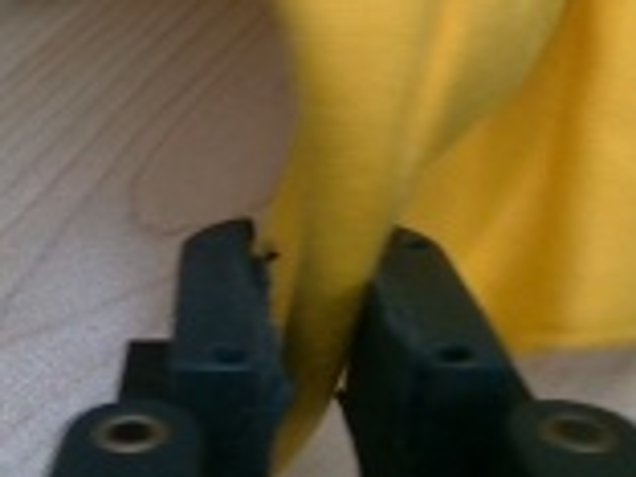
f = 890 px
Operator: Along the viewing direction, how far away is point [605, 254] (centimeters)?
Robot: approx. 12.6 centimeters
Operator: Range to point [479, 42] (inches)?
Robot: approx. 3.8 inches
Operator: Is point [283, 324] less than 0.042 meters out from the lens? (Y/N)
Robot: N
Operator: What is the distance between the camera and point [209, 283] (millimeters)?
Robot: approx. 89 millimeters
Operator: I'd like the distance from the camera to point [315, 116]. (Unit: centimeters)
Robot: approx. 8.8 centimeters
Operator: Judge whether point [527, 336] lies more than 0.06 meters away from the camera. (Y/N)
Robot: Y
